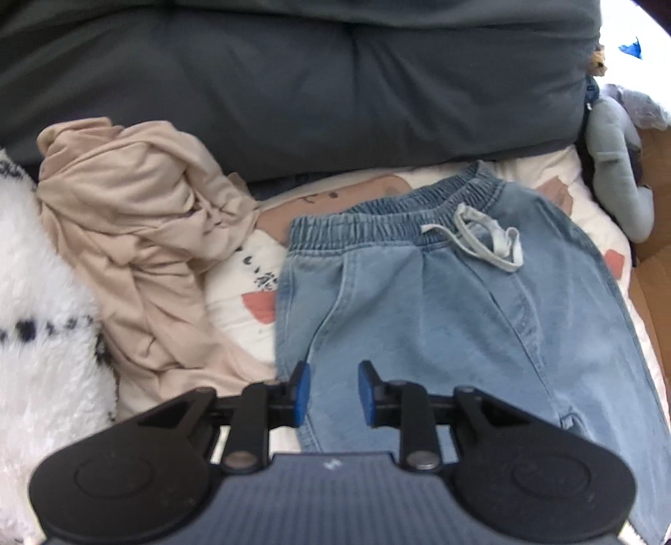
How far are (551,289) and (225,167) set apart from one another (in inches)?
15.54

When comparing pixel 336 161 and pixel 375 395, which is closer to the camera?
pixel 375 395

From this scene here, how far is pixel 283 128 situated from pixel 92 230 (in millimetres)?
191

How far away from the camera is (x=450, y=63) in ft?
0.823

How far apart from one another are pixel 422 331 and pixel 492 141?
11.33 inches

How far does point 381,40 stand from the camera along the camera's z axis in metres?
0.225

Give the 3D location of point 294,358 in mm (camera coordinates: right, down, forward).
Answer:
(-31, 56, 236)

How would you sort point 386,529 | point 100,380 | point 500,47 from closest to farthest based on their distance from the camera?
point 386,529
point 100,380
point 500,47

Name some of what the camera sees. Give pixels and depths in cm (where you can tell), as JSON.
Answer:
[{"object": "dark grey pillow", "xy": [293, 84], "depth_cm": 23.3}, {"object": "white fluffy blanket", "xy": [37, 315]}, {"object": "cream printed bedsheet", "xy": [235, 289], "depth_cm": 26.7}, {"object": "grey plush toy", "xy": [617, 167]}, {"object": "crumpled beige garment", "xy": [139, 251], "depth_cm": 18.9}, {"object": "white drawstring", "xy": [482, 239], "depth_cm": 30.6}]

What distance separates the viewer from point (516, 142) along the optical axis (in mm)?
351

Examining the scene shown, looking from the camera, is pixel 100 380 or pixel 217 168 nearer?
pixel 100 380

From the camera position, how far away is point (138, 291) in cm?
19.7

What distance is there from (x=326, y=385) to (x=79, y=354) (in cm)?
18.1

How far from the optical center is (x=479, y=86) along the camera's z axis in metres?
0.280

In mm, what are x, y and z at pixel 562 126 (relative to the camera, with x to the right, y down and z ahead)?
(354, -248, 328)

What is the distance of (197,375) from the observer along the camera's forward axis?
21.4cm

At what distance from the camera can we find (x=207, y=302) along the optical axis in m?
0.256

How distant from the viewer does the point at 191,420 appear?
0.073m
